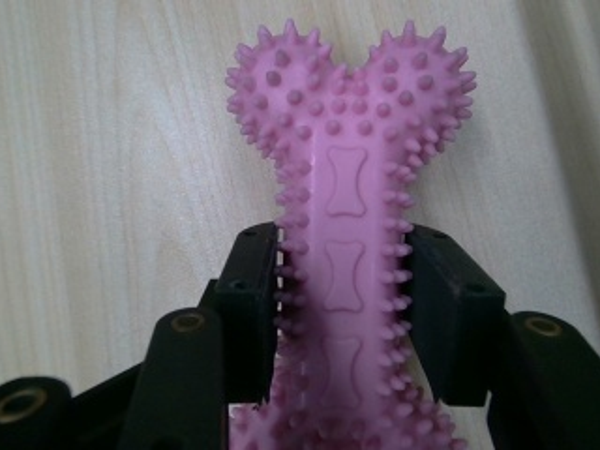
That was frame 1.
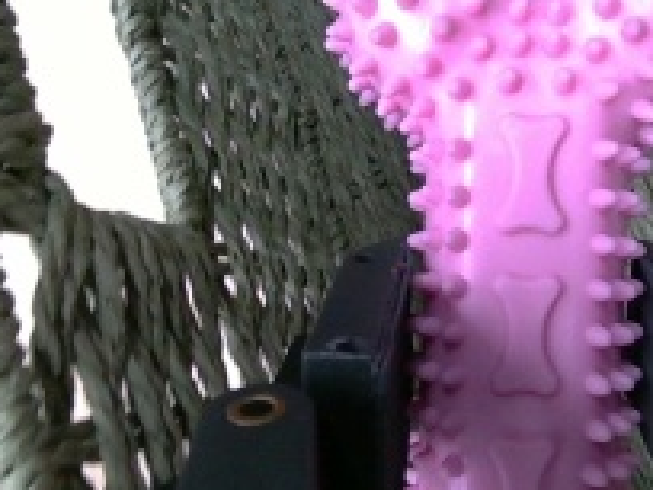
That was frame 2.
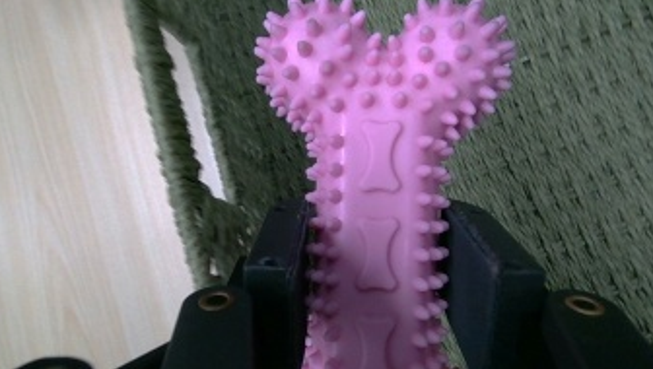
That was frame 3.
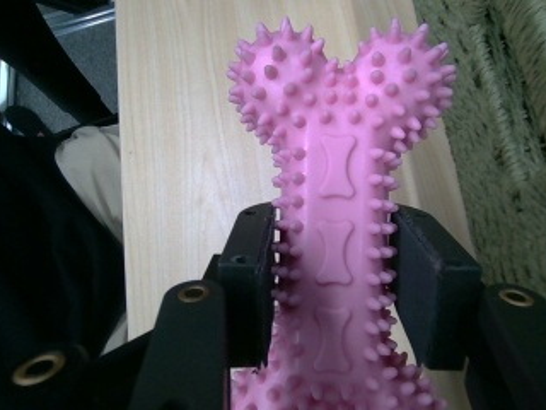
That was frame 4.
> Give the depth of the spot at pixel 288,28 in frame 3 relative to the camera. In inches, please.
It's roughly 3.2 inches from the lens.
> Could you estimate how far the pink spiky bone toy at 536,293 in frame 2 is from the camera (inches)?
2.8 inches or so.
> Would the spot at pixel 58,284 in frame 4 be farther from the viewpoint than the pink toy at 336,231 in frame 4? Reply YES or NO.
YES
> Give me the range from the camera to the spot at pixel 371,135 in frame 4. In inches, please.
It's roughly 3.0 inches from the lens.
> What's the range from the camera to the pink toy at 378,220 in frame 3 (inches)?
I'd say 2.9 inches.
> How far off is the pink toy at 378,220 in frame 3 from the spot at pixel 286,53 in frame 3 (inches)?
They're about 1.4 inches apart.
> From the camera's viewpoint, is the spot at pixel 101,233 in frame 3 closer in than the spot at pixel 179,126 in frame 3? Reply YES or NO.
NO
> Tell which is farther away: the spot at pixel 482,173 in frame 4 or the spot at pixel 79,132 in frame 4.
The spot at pixel 79,132 in frame 4.
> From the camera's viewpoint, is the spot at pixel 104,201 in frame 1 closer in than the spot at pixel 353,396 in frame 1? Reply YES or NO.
NO
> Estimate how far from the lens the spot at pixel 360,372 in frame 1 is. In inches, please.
Looks like 2.9 inches.
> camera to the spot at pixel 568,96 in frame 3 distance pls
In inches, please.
Depth: 9.0 inches.
